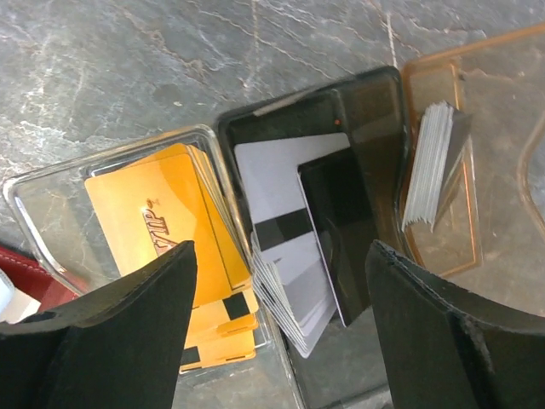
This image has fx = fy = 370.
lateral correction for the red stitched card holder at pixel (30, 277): Left.
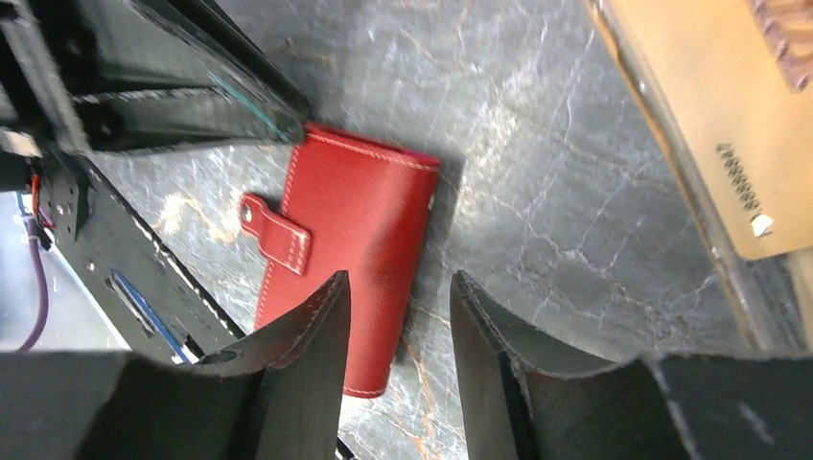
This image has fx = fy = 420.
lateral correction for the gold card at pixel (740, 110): Right.
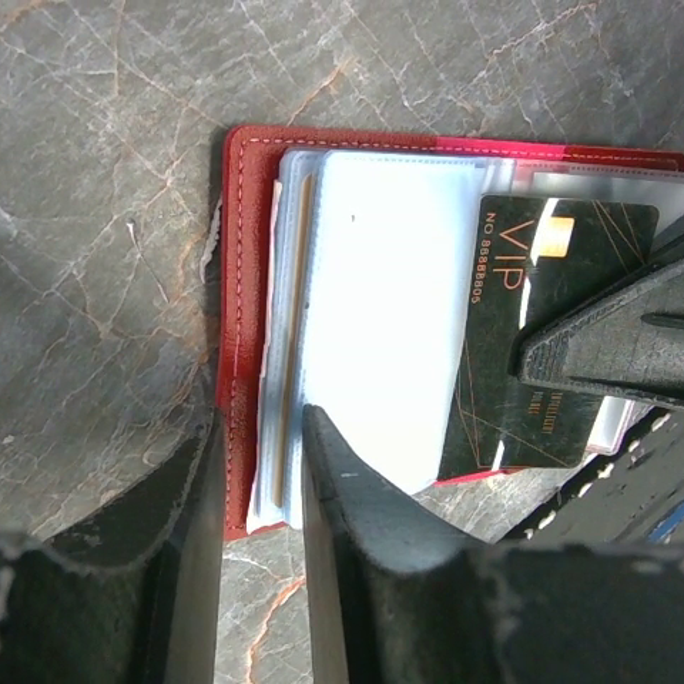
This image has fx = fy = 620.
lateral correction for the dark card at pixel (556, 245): Right.
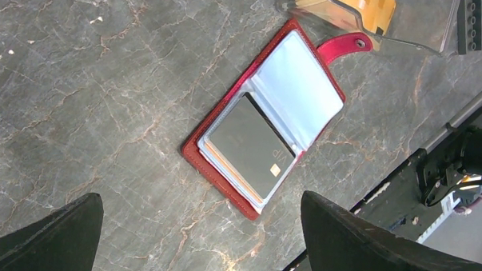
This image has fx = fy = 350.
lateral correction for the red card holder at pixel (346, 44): Right.
